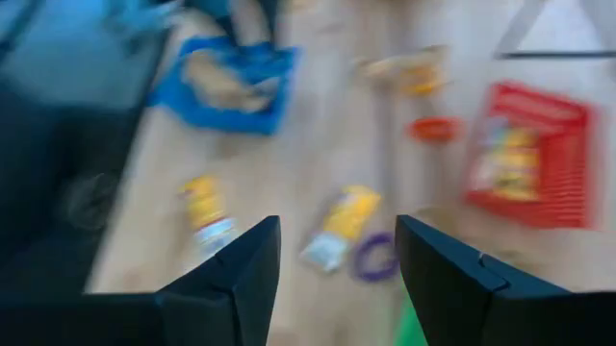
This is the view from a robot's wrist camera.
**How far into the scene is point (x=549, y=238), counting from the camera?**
13.3in.

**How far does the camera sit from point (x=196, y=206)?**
13.5in.

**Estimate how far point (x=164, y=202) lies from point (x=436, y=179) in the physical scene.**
12.9in.

